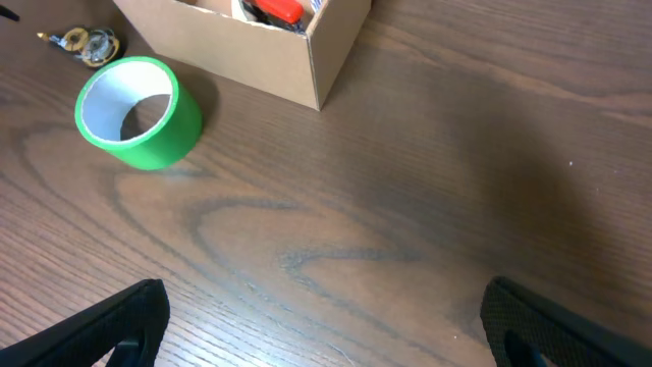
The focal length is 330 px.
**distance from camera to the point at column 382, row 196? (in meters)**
Depth: 0.285 meters.

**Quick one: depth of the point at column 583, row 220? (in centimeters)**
It's roughly 26.9 centimeters from the lens.

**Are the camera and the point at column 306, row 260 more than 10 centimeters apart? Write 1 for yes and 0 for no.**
1

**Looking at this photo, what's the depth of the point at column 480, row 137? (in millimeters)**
The camera is 297 millimeters from the point at column 480, row 137.

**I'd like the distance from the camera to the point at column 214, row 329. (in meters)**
0.260 meters.

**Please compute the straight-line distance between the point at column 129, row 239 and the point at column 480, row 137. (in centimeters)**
It's about 32.4 centimeters.

